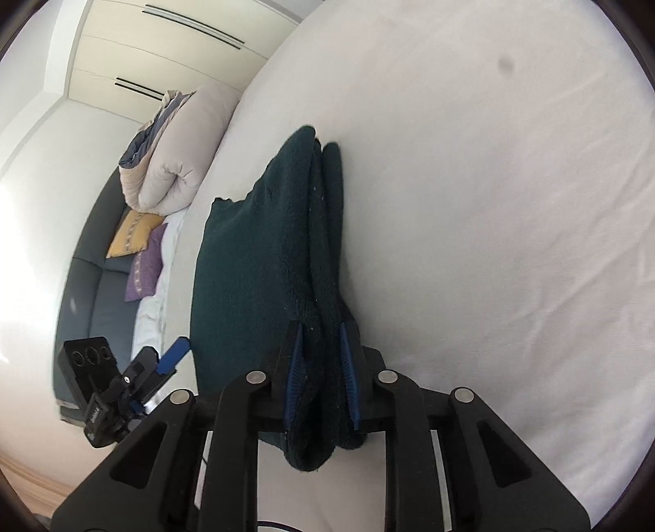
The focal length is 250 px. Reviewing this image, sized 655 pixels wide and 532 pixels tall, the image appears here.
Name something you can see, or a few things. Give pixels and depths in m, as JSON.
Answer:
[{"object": "rolled beige duvet", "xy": [180, 156], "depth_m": 0.868}]

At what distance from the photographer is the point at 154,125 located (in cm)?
91.8

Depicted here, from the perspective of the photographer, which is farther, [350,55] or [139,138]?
[139,138]

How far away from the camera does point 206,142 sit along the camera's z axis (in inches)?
37.12

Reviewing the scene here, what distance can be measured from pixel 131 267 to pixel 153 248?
321 mm

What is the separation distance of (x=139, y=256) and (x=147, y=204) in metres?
0.286

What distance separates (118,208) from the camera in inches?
53.90

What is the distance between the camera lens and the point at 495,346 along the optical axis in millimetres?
91

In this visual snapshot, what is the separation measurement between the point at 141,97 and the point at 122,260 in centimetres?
183.7

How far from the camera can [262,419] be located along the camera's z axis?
0.220ft

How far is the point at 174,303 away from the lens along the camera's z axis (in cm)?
77.4

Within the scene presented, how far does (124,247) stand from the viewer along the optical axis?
116.3cm

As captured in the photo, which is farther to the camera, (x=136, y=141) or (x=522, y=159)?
(x=136, y=141)

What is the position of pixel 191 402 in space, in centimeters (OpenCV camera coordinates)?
(-4.3, 4.5, 6.6)

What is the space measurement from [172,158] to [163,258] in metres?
0.518

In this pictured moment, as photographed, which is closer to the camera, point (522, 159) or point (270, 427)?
point (270, 427)

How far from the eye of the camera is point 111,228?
1.316 m

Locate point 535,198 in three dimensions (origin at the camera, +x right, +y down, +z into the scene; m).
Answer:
(0.102, -0.032, 0.086)
